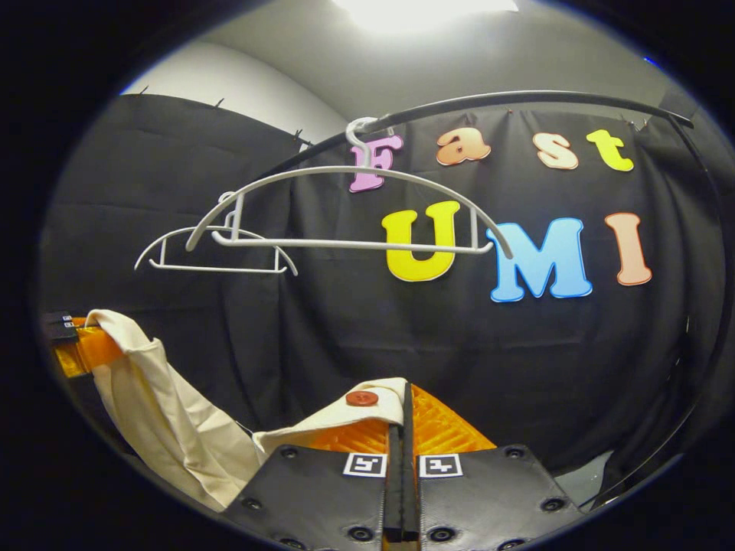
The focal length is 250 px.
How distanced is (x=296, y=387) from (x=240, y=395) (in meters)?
0.26

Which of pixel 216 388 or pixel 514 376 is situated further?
pixel 216 388

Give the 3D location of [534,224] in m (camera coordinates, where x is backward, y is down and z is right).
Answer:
(-0.668, -0.201, 0.549)

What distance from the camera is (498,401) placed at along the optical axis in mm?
614

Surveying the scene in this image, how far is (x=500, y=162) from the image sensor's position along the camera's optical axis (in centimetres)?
75.5

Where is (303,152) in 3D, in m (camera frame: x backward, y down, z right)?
(-0.320, -0.208, -0.103)

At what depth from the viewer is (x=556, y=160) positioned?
0.64m

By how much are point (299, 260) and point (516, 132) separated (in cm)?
113.3

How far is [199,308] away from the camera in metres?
0.78

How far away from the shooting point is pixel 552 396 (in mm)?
525

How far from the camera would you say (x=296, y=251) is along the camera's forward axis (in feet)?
3.45

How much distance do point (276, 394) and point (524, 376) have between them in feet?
3.08

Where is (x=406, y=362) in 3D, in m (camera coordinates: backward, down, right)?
(-0.776, 0.334, 0.127)

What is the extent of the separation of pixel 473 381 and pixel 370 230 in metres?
0.74

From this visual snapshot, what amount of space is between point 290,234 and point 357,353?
68.9 centimetres

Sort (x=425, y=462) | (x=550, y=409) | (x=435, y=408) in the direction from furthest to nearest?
(x=550, y=409), (x=435, y=408), (x=425, y=462)

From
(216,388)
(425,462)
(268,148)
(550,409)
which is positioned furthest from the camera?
(268,148)

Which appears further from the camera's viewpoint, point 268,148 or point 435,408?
point 268,148

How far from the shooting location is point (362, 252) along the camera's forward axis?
3.017 ft

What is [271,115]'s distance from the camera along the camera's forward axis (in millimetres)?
1752

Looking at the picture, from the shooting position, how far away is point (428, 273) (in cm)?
80.5

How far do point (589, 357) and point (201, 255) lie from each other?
56.19 inches

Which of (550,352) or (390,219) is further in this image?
(390,219)
